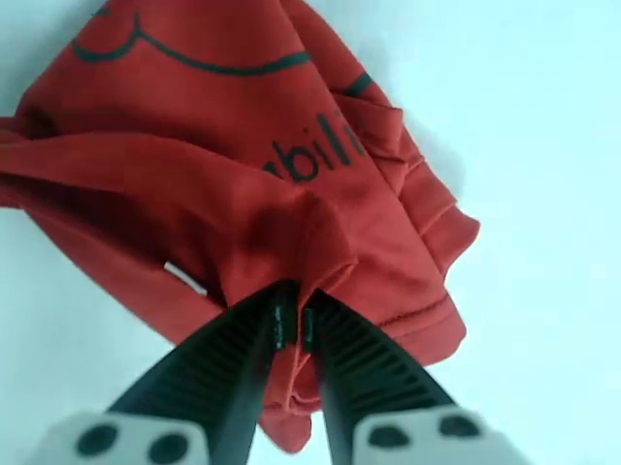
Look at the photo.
How much larger is the depth of the red shirt at pixel (x=233, y=173) than that of the surface at (x=317, y=348)? Give it in mm. Format: JSON

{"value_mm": 26}

I wonder if the surface at (x=49, y=103) is further away from the camera than the surface at (x=490, y=384). Format: JSON

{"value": false}

Which is further into the scene, the surface at (x=386, y=402) or the surface at (x=536, y=374)? Format: JSON

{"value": "surface at (x=536, y=374)"}

What is the depth value of the surface at (x=71, y=356)? Give it in mm. Format: JSON

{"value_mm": 195}

Depth of the surface at (x=73, y=285) from the viewer? Give it in mm. Format: JSON

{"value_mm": 183}

